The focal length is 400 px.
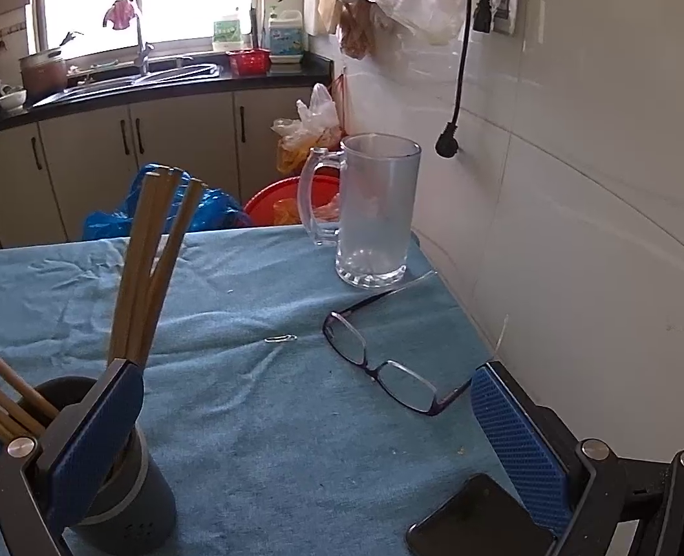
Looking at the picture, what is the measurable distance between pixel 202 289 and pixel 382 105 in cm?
66.6

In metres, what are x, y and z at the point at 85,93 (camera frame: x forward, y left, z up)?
(1.135, 0.951, 0.679)

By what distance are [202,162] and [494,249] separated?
3.596 ft

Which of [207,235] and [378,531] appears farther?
[207,235]

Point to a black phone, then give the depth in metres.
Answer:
[483, 545], 0.205 metres

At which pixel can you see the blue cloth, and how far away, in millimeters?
(250, 449), 267 millimeters

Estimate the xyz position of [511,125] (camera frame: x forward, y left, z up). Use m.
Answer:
(0.457, -0.225, 0.193)

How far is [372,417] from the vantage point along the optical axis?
0.982 feet

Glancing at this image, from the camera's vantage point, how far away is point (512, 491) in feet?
0.79

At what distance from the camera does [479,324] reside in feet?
1.98

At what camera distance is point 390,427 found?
29.2cm

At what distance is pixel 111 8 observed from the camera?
1.11m

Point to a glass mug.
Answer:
(376,216)

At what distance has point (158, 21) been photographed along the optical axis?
141.3 cm

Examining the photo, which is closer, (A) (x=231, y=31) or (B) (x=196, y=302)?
(B) (x=196, y=302)

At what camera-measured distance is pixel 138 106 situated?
112.0 cm

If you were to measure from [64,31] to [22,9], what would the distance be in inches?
10.72

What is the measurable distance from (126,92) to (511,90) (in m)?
1.20

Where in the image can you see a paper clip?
[280,339]

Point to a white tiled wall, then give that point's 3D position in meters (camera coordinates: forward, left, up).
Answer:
(638, 190), at (0.291, -0.282, 0.075)

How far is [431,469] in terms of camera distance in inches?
10.33

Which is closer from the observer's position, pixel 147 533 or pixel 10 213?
pixel 147 533
